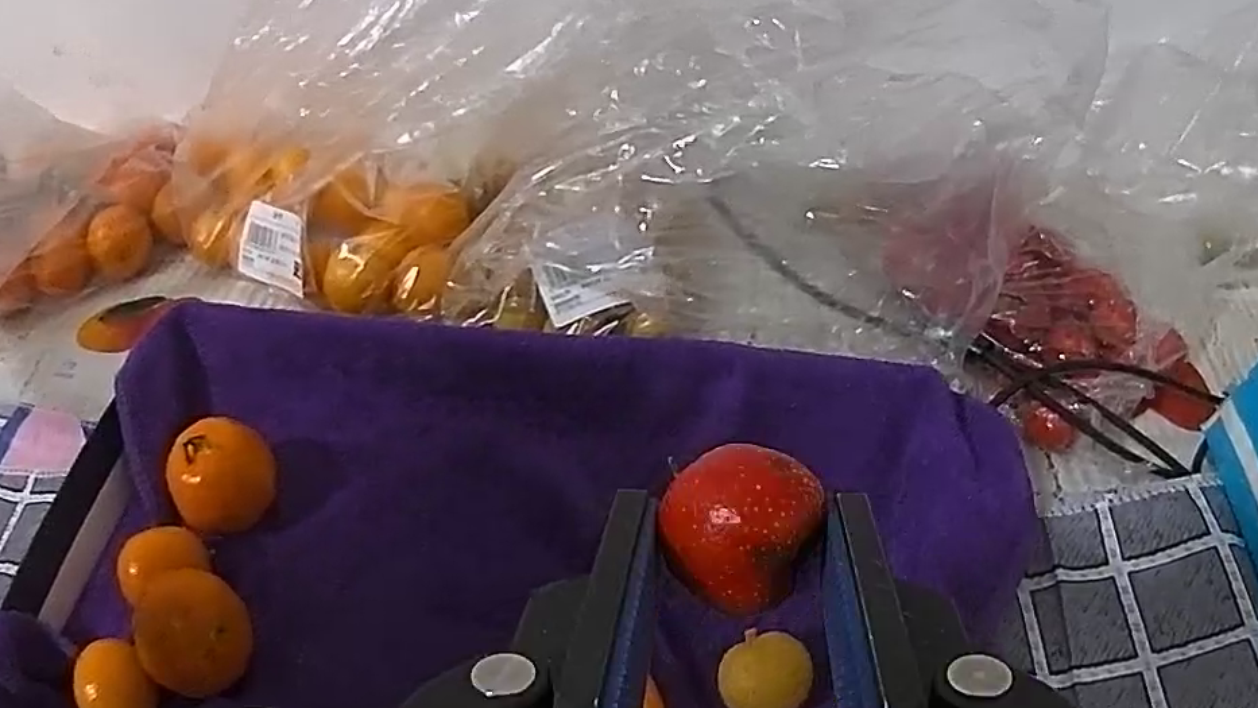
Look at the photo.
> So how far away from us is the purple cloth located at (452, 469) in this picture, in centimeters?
29.1
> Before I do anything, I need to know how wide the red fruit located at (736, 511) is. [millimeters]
20
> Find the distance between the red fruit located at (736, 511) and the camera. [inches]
4.3
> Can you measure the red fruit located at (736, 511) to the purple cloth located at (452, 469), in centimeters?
21.4
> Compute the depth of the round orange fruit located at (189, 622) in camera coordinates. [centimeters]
19.9
